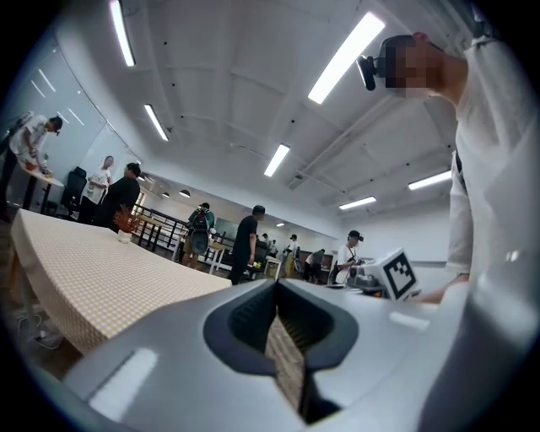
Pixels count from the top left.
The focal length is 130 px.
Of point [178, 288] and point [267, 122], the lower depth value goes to point [178, 288].
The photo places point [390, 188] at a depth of 9.1 feet.
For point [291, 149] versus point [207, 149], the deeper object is point [207, 149].
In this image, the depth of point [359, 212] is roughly 14.4 feet.
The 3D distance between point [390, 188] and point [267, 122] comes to 12.1 feet.
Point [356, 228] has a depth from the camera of 14.3 feet.
